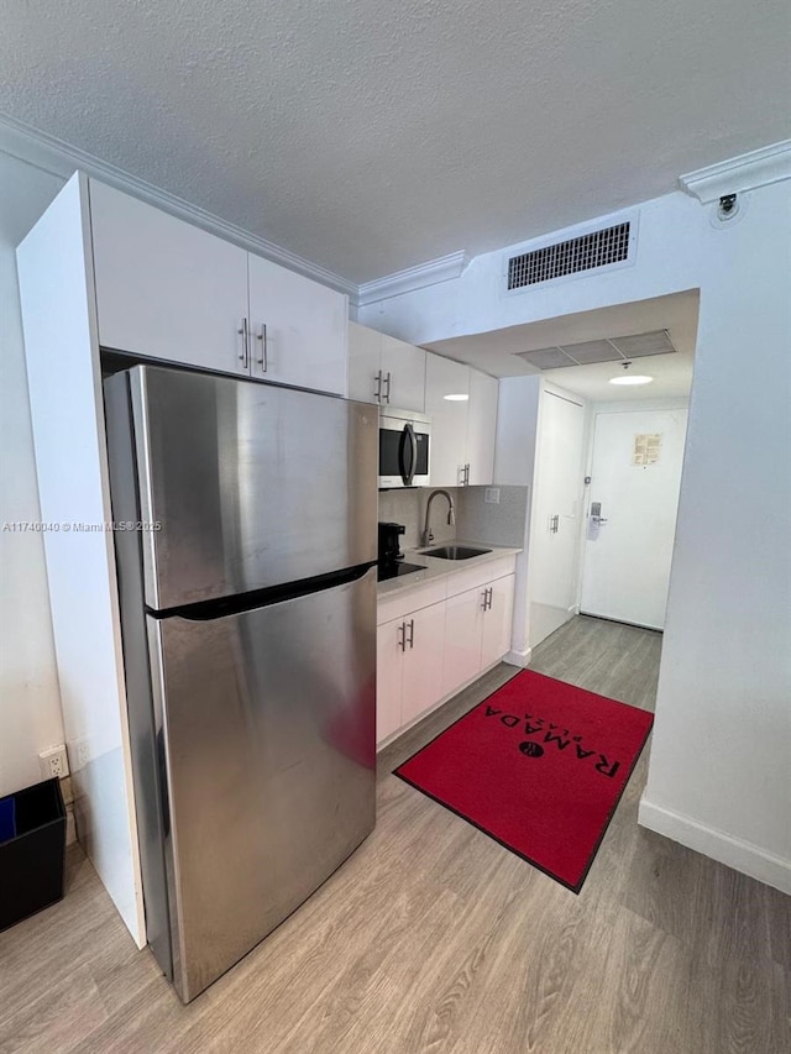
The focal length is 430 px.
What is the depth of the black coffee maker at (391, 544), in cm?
245.1
